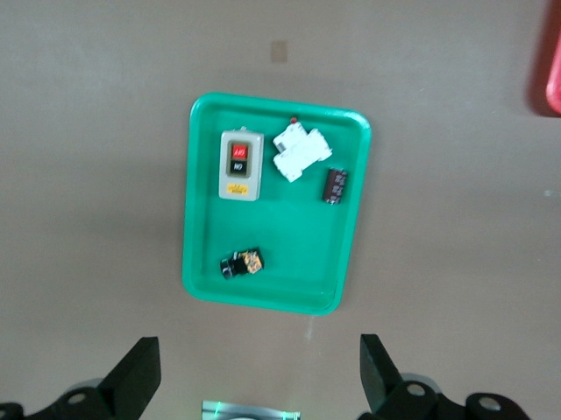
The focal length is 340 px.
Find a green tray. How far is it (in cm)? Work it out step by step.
Pixel: (263, 297)
Opposite edges: (256, 306), (284, 101)
Apparent size = sqrt((284 - 256)^2 + (306 - 101)^2) = 207 px
Actual size ≈ 33.5 cm
Depth = focal length * actual size / apparent size = 340 * 33.5 / 207 = 55.0 cm
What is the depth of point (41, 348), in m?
0.65
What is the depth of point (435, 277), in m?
0.57
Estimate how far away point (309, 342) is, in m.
0.62
